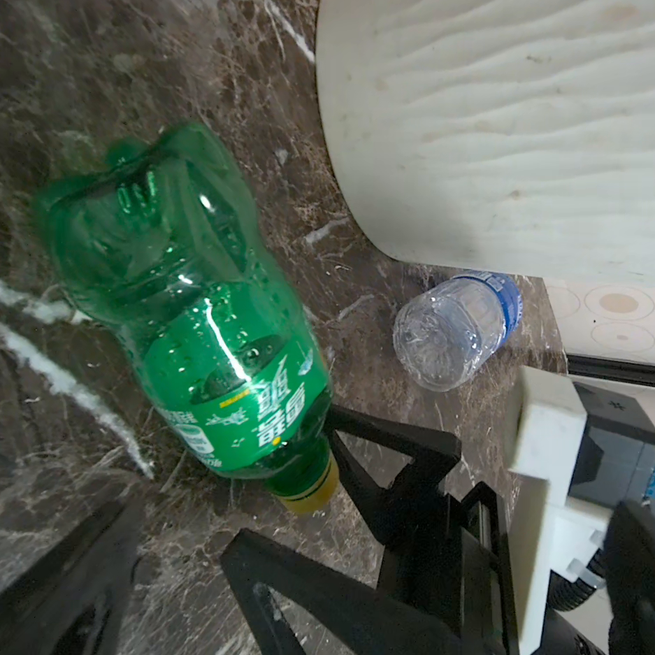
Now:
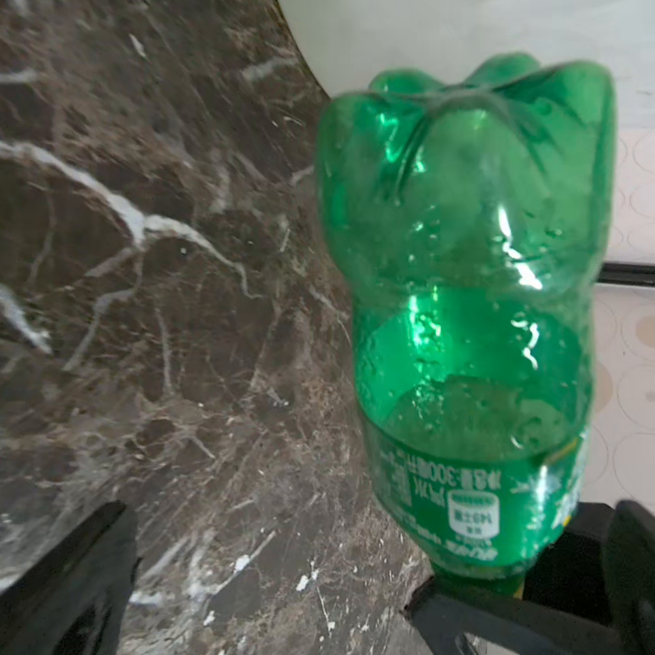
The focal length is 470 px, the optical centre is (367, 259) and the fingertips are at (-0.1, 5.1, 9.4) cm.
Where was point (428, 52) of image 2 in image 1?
[456, 226]
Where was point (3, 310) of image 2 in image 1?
[127, 447]
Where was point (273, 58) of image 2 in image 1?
[330, 221]
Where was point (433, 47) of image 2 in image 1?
[459, 223]
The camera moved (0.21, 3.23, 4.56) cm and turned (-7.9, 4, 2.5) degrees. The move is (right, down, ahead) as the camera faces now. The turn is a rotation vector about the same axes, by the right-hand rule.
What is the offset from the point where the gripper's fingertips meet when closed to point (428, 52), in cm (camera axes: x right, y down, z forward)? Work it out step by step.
Match in image 1: (456, 226)
Lens distortion: small, but non-square pixels can throw off triangulation
Depth ≈ 20.9 cm
Right of the camera ≈ 2.7 cm
Down from the camera ≈ -8.6 cm
From the fingertips = (right, down, depth) - fingertips = (2.7, -8.6, 20.9) - (-0.1, 5.1, 9.4) = (2.8, -13.7, 11.5) cm
Between the fingers? no
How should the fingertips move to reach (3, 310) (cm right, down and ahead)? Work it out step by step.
Match in image 1: (127, 447)
Lens distortion: small
Without the rotation = (127, 447) rotated by (7.9, -4, -2.5) degrees = (104, 392)
Disparity in x = 104 - 3 = 101 px
Pixels from centre = 104 - 367 = -263 px
Depth = (focal length × move right - pixels from centre × move ahead) / disparity = (470 × 0.21 - (-263) × 4.56) / 101 = (98.7 - (-1199.28)) / 101 = 1297.98 / 101 = 12.9 cm
Right of the camera = (x - centre x) × depth / focal length = (3 - 367) × 12.9 / 470 = -10.0 cm
Down from the camera = (y - centre y) × depth / focal length = (310 - 259) × 12.9 / 470 = 1.4 cm
From the fingertips = (right, down, depth) - fingertips = (-10.0, 1.4, 12.9) - (-0.1, 5.1, 9.4) = (-9.9, -3.7, 3.5) cm
Between the fingers? no
